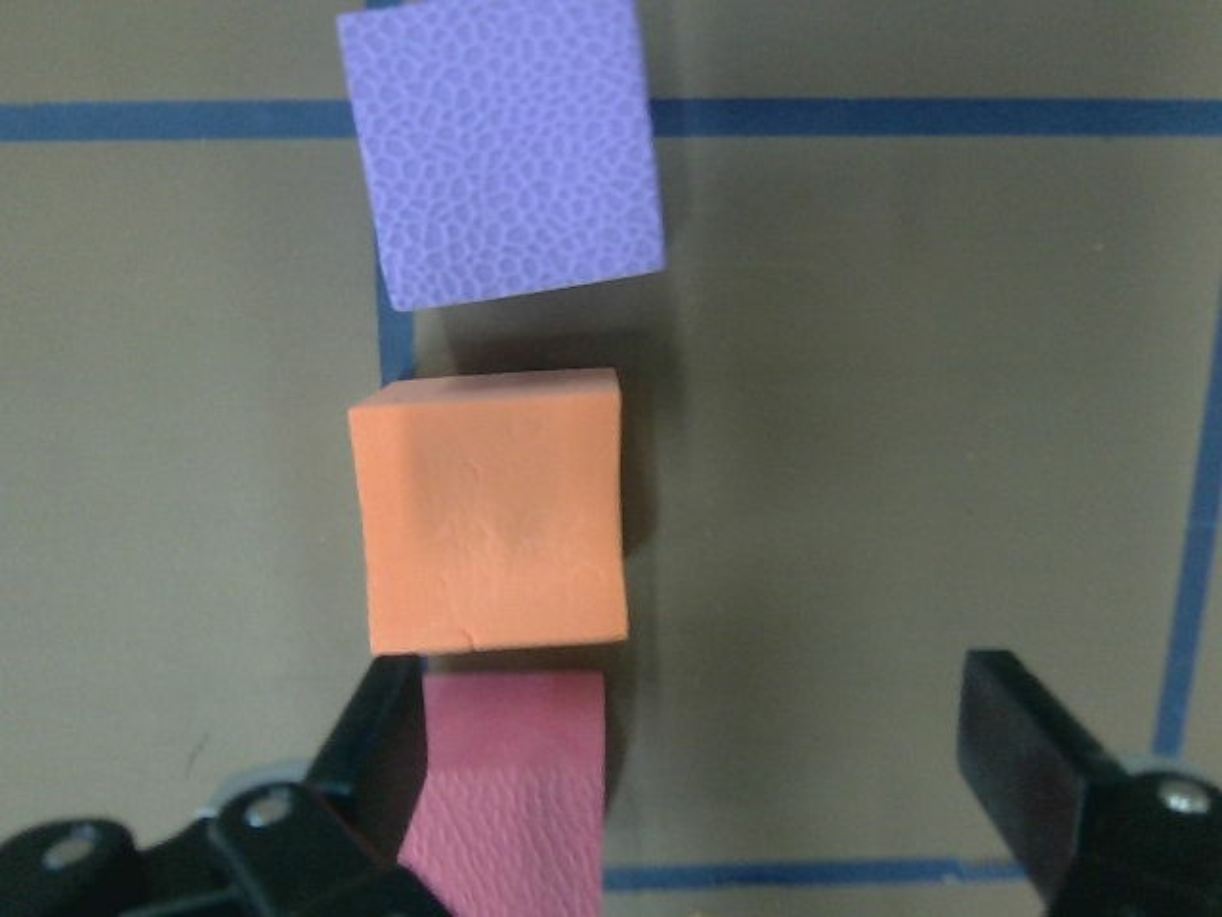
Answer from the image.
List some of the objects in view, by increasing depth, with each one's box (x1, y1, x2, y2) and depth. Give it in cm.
- purple textured cube: [338, 0, 664, 311]; 17.9 cm
- orange cube: [349, 369, 626, 653]; 20.6 cm
- pink textured cube: [399, 672, 605, 917]; 22.2 cm

